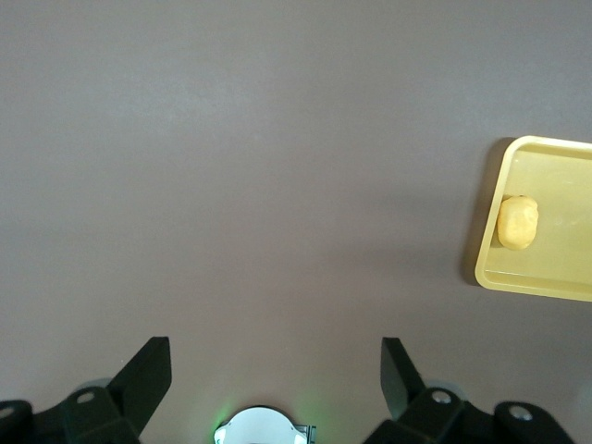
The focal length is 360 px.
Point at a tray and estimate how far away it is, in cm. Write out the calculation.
Pixel: (549, 170)
Opposite edges: (532, 293), (551, 139)
Size in pixels = √((551 - 532)² + (293 - 139)²) = 155 px
Physical size ≈ 25.6 cm
Distance = focal length · physical size / size in pixels = 360 · 25.6 / 155 = 59.5 cm
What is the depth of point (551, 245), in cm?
60.6
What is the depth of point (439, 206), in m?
0.602
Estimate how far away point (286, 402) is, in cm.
70.3
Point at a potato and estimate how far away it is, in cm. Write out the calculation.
Pixel: (519, 213)
Opposite edges: (517, 196), (517, 249)
Size in pixels = 249 - 196 = 53 px
Physical size ≈ 8.4 cm
Distance = focal length · physical size / size in pixels = 360 · 8.4 / 53 = 57.1 cm
